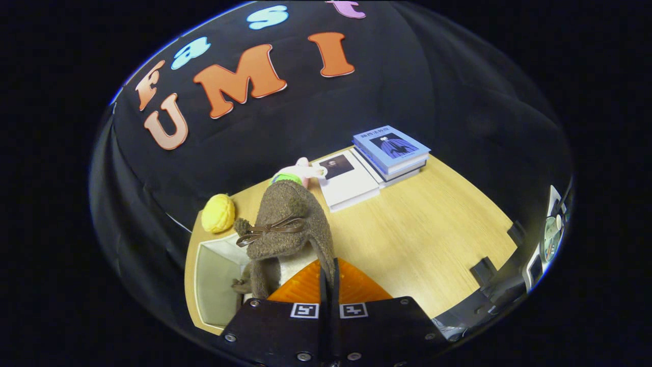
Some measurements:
depth at the surface at <375, 95> = 0.640 meters
depth of the surface at <198, 134> = 0.529 meters
the surface at <224, 150> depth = 0.627 meters
